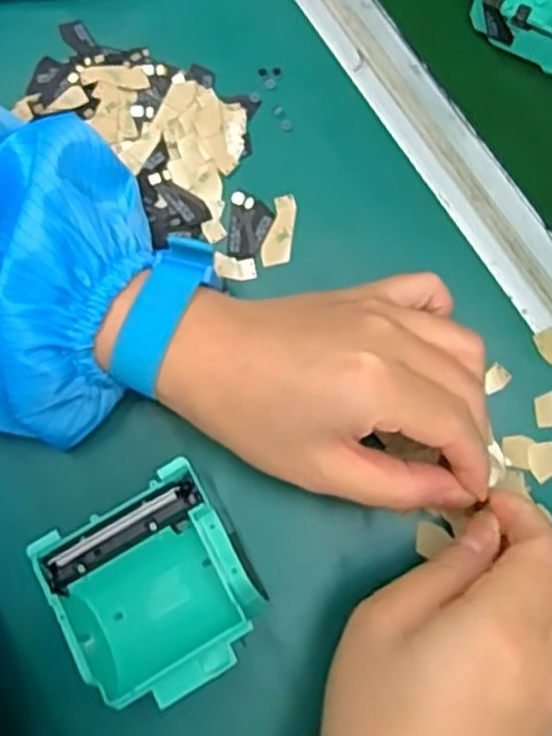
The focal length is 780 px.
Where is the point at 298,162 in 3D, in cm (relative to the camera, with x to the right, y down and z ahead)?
(1.2, -10.8, 39.0)

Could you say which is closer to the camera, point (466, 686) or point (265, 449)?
point (466, 686)

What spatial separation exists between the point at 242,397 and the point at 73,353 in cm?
7.2

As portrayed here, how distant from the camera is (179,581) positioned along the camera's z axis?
366 millimetres

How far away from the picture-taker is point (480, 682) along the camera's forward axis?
274 mm

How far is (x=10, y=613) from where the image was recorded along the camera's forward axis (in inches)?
15.33

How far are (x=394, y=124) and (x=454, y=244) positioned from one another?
71mm

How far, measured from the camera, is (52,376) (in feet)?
1.044

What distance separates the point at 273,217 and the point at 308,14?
0.118m

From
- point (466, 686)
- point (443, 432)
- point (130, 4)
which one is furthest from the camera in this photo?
point (130, 4)

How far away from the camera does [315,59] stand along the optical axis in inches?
15.54

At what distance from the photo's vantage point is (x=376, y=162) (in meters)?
0.389

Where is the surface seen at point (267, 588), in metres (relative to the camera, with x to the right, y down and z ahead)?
(-0.003, 0.092, 0.369)

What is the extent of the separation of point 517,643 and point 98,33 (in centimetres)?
35.0

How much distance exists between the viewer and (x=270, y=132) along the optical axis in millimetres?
391

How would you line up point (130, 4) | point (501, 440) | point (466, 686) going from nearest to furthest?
1. point (466, 686)
2. point (501, 440)
3. point (130, 4)

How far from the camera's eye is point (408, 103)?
15.42 inches

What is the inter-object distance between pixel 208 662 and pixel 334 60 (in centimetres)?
28.9

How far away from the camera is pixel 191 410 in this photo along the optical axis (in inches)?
12.55

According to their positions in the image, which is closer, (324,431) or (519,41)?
(324,431)

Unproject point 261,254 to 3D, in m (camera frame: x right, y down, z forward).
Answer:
(-0.007, -0.059, 0.385)

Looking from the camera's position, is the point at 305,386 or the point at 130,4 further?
the point at 130,4

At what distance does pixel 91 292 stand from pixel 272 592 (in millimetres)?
155
